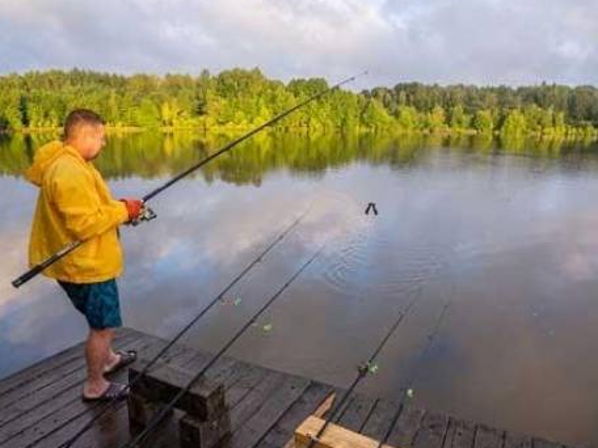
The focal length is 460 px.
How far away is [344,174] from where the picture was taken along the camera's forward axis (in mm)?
23591

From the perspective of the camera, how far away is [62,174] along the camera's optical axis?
2932 mm

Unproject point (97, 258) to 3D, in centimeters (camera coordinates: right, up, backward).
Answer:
(-137, -24, -319)

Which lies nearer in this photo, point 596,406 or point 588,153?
point 596,406

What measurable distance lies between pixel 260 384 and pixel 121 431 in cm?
119

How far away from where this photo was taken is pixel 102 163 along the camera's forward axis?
1064 inches

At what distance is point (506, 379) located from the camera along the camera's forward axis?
603 centimetres

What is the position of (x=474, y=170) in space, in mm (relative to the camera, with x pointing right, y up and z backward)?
(9981, 3025, -26159)

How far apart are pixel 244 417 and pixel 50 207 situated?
6.82ft

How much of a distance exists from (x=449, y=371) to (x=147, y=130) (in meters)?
69.0

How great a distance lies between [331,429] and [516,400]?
460cm

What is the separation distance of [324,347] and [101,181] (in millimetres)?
4273

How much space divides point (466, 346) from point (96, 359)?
5.18 m

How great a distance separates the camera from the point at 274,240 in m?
11.6

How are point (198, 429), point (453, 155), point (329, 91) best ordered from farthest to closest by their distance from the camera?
point (453, 155) → point (329, 91) → point (198, 429)

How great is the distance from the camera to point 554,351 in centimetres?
676

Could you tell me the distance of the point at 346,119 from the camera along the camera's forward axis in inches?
2993

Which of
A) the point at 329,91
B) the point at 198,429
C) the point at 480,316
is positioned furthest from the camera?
the point at 480,316

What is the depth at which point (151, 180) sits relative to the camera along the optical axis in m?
21.5

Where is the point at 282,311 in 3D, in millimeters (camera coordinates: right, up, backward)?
(-264, -1432, -7629)

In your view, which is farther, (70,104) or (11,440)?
(70,104)

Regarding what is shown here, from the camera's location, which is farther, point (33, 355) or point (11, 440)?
point (33, 355)

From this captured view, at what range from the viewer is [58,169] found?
2955 millimetres
